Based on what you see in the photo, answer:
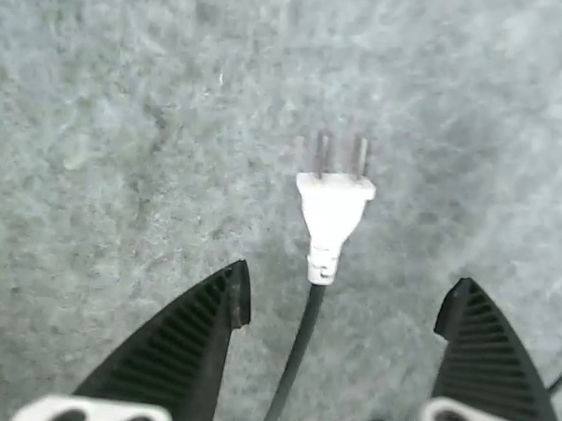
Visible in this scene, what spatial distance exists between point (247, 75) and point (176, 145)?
31mm

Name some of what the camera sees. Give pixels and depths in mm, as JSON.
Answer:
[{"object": "grey felt", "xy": [109, 98], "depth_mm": 125}, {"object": "white two-prong plug", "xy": [334, 209], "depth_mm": 139}]

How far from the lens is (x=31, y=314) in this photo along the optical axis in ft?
0.503

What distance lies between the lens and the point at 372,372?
18.1cm

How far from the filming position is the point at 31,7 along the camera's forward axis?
0.374ft

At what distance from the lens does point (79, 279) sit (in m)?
0.149

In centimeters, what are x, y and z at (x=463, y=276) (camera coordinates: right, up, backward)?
(7.1, -2.6, -16.3)

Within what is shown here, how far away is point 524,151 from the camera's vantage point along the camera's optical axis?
0.143 m

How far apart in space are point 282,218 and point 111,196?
57 millimetres

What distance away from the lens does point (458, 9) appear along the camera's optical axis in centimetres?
12.2

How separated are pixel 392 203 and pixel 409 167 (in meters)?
0.014

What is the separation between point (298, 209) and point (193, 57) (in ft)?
0.194

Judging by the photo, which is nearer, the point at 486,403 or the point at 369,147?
the point at 486,403

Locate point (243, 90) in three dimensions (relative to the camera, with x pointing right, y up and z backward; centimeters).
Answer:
(-1.1, 3.7, -12.8)

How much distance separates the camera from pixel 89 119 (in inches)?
5.01

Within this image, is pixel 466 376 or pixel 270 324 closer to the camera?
pixel 466 376

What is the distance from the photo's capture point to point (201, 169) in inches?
5.41

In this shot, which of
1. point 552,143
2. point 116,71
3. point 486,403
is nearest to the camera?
point 486,403
